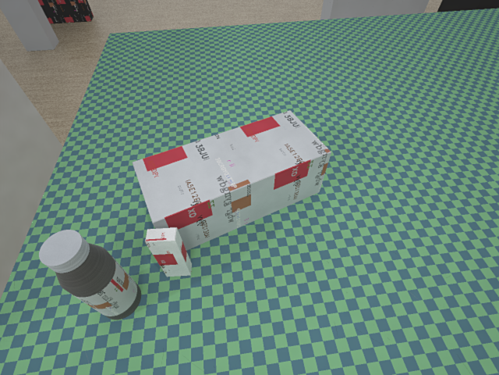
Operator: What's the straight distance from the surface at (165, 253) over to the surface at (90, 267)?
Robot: 69 mm
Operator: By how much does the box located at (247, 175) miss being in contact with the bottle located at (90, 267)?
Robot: 46 mm
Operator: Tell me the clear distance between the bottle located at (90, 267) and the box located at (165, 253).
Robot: 31 mm
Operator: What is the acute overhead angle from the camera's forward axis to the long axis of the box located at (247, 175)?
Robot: 64°
